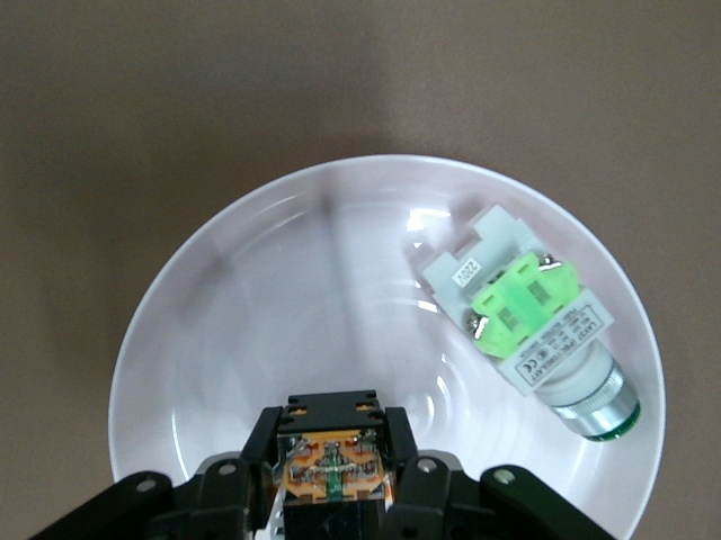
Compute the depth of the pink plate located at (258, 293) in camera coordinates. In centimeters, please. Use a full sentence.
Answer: The pink plate located at (258, 293) is at a depth of 14.8cm.
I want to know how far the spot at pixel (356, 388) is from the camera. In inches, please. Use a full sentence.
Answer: From the viewpoint of this photo, the spot at pixel (356, 388) is 6.1in away.
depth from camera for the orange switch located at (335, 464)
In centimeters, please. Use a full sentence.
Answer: The orange switch located at (335, 464) lies at roughly 13.2cm from the camera.
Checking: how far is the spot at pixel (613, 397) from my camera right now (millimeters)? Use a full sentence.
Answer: Seen from the camera, the spot at pixel (613, 397) lies at a depth of 134mm.
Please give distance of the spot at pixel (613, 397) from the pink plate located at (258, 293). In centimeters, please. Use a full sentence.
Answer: The distance from the spot at pixel (613, 397) to the pink plate located at (258, 293) is 11.8cm.
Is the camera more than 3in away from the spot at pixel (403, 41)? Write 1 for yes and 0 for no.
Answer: 1
